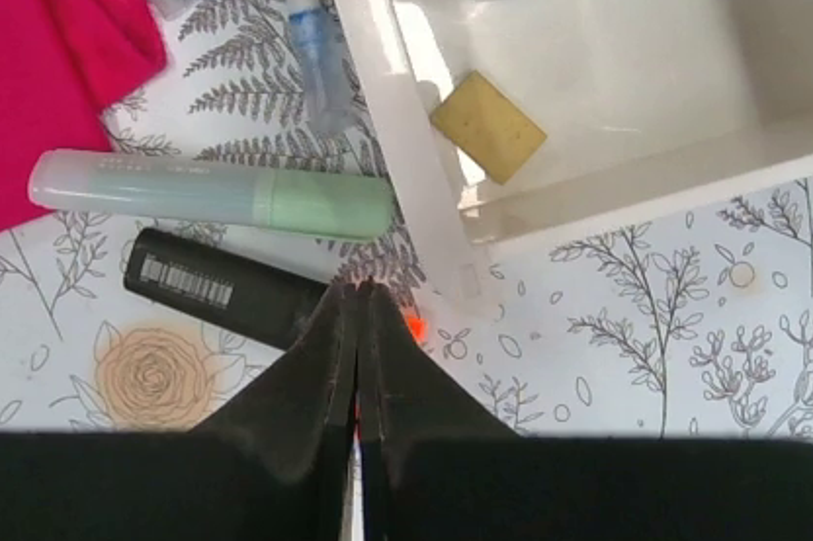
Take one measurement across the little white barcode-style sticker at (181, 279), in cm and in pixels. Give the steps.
True size ≈ 3.2 cm
Edges: (144, 266), (230, 298)
Size in pixels = √((230 − 144)² + (298 − 266)²) = 92 px
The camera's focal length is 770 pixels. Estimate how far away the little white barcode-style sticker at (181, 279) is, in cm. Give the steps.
Distance = focal length × true size ÷ size in pixels = 770 × 3.2 ÷ 92 = 26.8 cm
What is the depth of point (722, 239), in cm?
27.2
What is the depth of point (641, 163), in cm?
26.3
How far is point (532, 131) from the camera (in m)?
0.247
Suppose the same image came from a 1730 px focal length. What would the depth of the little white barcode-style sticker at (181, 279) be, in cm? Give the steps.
Distance = focal length × true size ÷ size in pixels = 1730 × 3.2 ÷ 92 = 60.2 cm
